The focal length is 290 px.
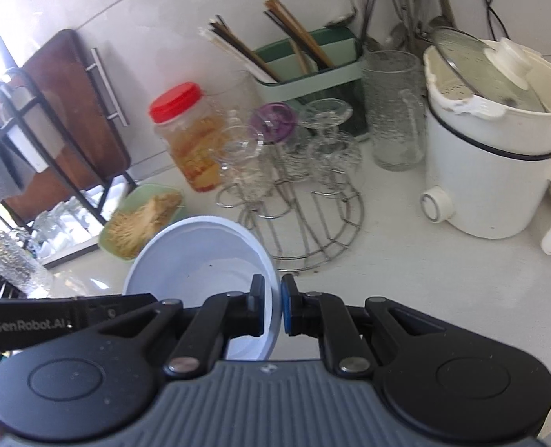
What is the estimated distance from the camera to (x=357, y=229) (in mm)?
341

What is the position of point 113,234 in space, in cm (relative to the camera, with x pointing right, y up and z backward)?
(-25.5, -2.0, -40.6)

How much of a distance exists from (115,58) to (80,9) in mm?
123

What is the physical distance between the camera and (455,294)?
0.254m

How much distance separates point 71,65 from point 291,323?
0.517 metres

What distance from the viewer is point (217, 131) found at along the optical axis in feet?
1.435

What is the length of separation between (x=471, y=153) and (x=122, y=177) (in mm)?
607

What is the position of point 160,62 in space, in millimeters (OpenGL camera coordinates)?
(-192, 267, -402)

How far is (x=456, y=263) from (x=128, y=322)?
1.033 feet

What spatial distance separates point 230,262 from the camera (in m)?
0.180

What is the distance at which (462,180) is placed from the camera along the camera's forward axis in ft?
0.793

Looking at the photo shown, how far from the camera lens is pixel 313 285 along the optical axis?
31.8 cm

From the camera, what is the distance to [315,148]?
330mm

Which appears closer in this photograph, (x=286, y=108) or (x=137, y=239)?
(x=286, y=108)

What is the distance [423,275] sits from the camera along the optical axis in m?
0.280

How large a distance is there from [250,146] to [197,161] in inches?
6.78

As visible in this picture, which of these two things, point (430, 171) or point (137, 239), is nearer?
point (430, 171)

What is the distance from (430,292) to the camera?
0.267 metres

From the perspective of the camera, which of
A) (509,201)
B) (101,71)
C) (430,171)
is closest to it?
(509,201)

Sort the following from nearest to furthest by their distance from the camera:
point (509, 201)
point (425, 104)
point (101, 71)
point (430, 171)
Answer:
1. point (509, 201)
2. point (425, 104)
3. point (430, 171)
4. point (101, 71)

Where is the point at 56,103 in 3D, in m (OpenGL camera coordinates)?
(-0.383, 0.204, -0.364)

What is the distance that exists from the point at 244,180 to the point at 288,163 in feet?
0.188
